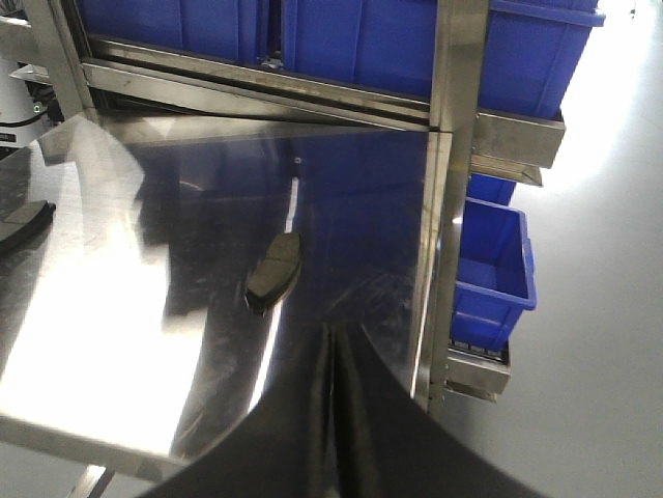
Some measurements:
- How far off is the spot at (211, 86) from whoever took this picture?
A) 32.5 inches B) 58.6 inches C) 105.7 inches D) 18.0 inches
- A
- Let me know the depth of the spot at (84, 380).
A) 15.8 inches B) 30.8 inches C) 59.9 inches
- A
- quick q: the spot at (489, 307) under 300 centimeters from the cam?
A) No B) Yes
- B
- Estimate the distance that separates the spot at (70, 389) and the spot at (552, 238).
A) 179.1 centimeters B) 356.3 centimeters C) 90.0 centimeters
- A
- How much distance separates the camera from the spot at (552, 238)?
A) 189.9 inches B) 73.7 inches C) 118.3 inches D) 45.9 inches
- B
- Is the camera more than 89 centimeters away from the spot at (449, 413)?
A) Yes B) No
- A
